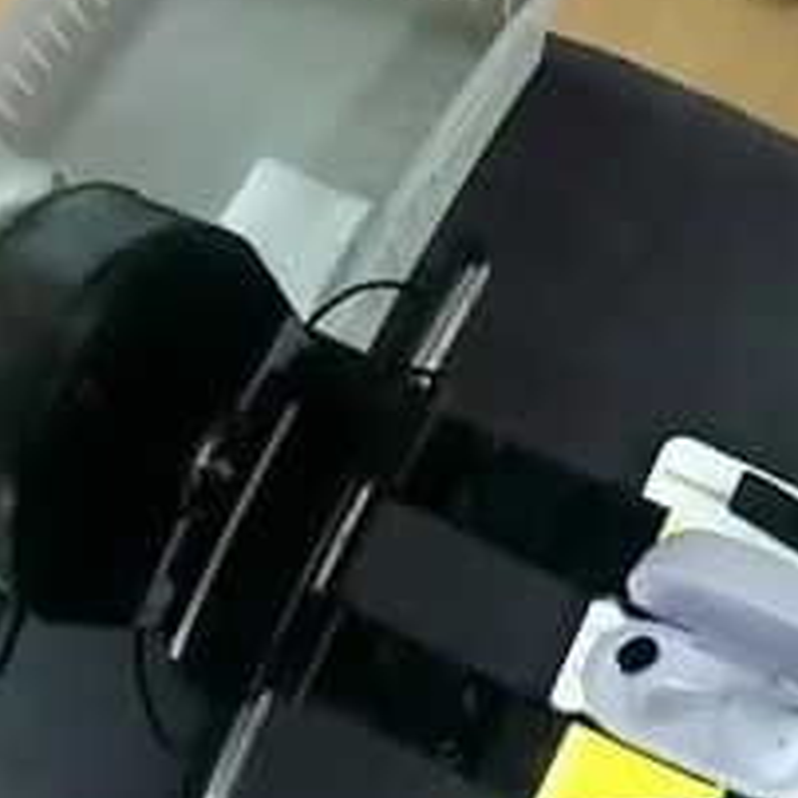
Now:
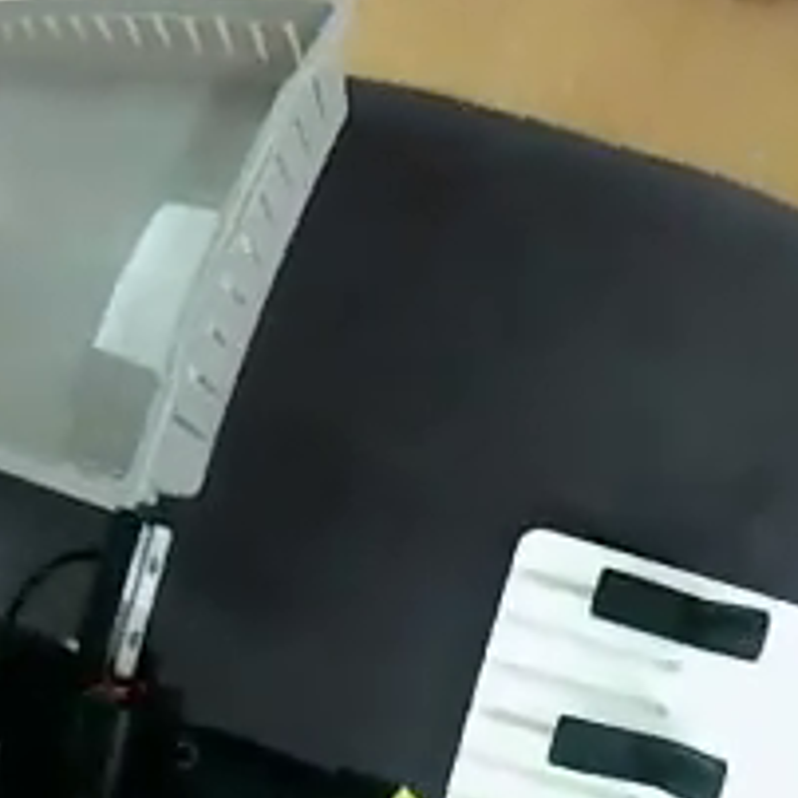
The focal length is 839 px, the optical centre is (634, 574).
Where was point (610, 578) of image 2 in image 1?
[749, 481]
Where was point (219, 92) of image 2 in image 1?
[419, 26]
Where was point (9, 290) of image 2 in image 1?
[191, 162]
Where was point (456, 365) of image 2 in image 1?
[621, 287]
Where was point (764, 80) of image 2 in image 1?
out of view
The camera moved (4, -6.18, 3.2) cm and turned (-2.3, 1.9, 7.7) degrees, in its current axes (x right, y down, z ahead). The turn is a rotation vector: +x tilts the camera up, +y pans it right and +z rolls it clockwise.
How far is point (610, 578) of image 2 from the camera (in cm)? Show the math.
Match in image 1: (749, 481)
Lens distortion: small
Without the rotation = (749, 481) rotated by (2.3, -1.9, -7.7) degrees = (706, 434)
Shift in y = 434 - 578 = -144 px
Pixels from centre = 434 - 574 = -140 px
Depth = (focal length × move down - pixels from centre × move ahead) / shift = (839 × (-6.18) - (-140) × 3.2) / (-144) = (-5185.02 - (-448)) / (-144) = -4737.02 / (-144) = 32.9 cm
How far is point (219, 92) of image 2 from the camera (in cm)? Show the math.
Match in image 1: (419, 26)
Lens distortion: too large to triangulate
Depth ≈ 35.5 cm
